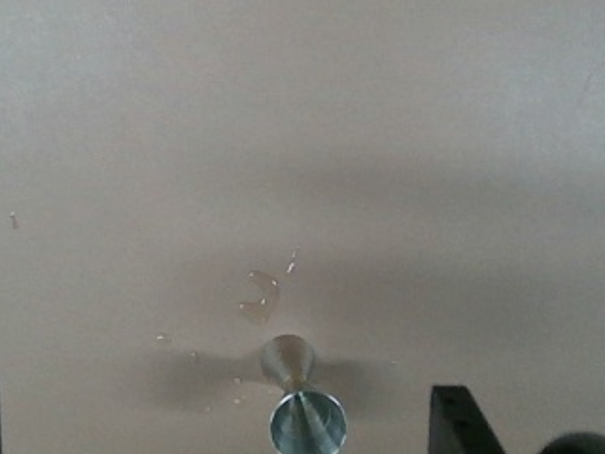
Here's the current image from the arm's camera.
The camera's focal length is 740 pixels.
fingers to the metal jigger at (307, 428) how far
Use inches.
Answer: 12.7 inches
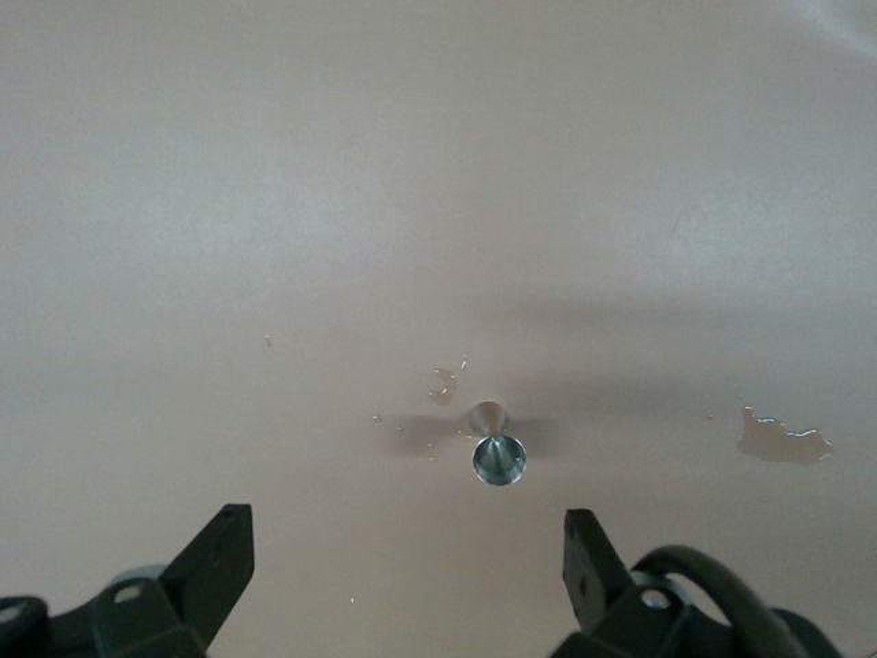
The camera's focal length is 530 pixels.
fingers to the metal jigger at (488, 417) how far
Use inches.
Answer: 16.6 inches
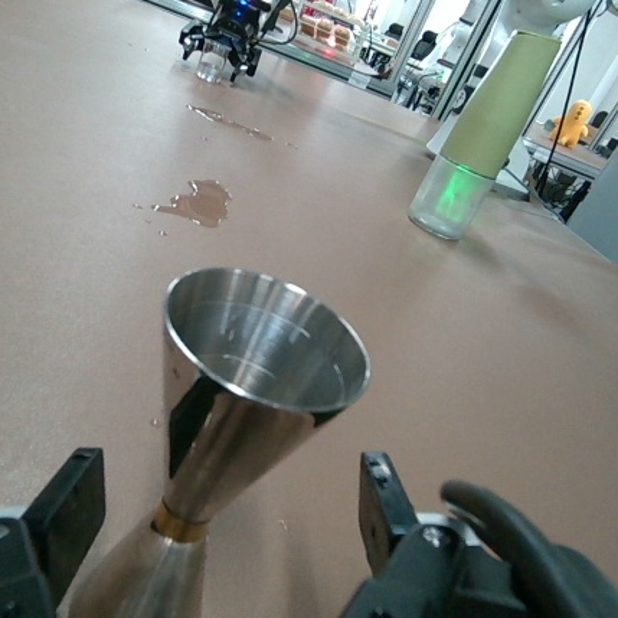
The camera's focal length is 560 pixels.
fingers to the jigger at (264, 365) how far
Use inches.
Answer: 1.8 inches
